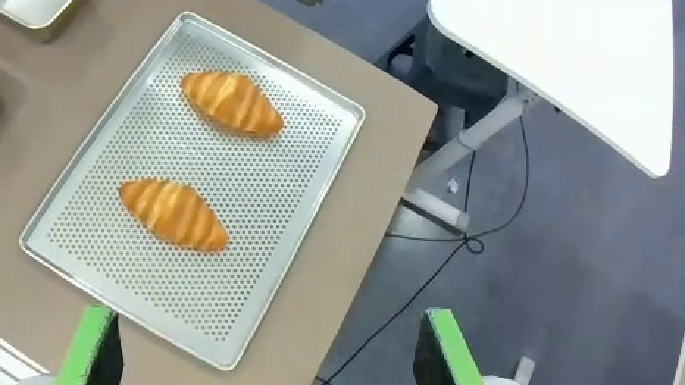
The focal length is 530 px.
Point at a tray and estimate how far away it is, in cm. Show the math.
Position in the image: (106, 246)
Endpoints: (94, 126), (301, 244)
Apparent size = √((301 - 94)² + (244 - 126)²) = 238 px
True size ≈ 31.2 cm
Distance from the camera = focal length × true size / apparent size = 530 × 31.2 / 238 = 69.5 cm
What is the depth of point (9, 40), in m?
0.699
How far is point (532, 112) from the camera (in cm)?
193.1
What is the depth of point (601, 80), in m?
0.893
